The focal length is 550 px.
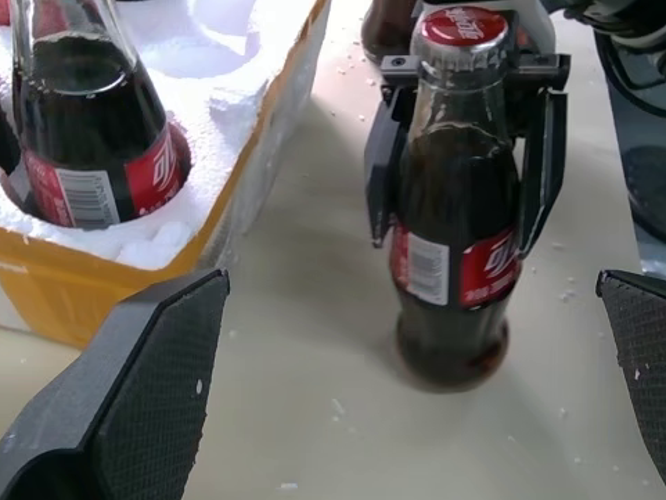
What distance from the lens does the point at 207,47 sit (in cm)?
29.9

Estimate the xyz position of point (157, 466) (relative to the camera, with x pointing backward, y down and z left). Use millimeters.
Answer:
(-72, 28, 23)

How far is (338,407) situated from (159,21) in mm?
226

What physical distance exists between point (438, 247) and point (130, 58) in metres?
0.120

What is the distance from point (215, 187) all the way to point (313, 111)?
0.188m

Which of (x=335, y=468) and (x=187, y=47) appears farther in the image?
(x=187, y=47)

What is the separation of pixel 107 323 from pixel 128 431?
0.017m

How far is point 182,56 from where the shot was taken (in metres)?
0.293

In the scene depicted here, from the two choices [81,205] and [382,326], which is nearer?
[81,205]

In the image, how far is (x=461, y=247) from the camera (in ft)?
0.640

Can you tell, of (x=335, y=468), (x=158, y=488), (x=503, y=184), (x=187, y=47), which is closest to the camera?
(x=158, y=488)

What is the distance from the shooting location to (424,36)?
0.172 meters

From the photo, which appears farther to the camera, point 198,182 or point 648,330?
point 198,182

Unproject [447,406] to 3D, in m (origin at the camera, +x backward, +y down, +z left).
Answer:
(-0.265, 0.077, -0.056)

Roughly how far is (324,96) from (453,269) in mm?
227

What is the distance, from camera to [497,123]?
0.589ft

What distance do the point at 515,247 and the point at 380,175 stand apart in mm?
58

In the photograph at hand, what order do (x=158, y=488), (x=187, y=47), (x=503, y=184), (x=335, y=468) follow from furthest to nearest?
(x=187, y=47) → (x=335, y=468) → (x=503, y=184) → (x=158, y=488)

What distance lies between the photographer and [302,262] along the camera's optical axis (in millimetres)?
302

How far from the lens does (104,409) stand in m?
0.062

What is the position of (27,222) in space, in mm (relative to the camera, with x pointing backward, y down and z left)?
(-182, -9, 99)

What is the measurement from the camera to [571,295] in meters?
0.314

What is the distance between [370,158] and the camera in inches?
8.51
